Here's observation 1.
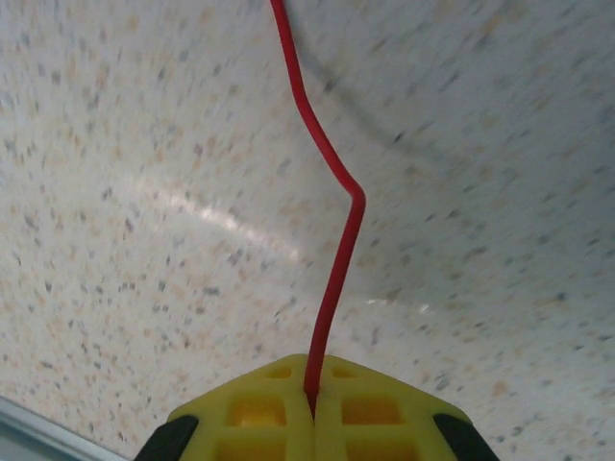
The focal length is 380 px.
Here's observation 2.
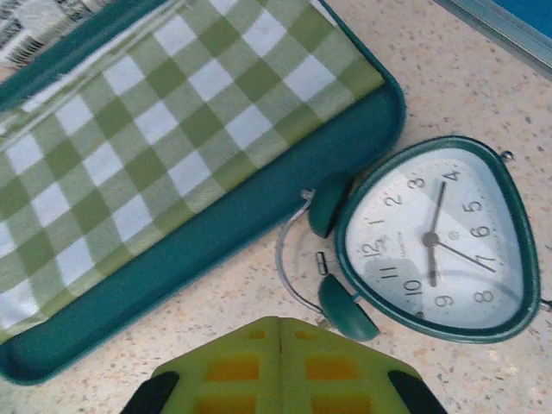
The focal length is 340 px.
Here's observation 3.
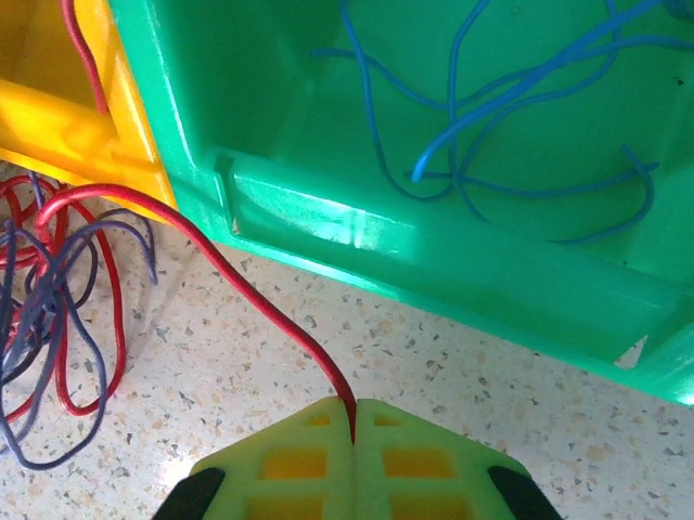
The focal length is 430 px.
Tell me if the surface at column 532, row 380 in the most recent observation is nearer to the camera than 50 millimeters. No
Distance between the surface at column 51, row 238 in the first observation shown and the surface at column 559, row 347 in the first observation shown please 165 millimeters
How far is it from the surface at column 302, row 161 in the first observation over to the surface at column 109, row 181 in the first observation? 62 millimeters
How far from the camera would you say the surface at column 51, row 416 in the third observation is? 152 millimeters
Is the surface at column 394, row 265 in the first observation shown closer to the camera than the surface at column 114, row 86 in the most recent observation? No
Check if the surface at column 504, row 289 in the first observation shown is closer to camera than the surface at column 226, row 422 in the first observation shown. No
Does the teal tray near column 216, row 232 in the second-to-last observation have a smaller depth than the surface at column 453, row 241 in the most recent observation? No
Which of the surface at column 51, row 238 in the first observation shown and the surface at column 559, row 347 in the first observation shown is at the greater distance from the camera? The surface at column 51, row 238 in the first observation shown
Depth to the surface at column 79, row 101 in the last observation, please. 151 millimeters
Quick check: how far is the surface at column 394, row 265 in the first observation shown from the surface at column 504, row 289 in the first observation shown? 31 millimeters
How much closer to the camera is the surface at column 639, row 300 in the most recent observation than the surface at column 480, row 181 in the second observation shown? 69 millimeters
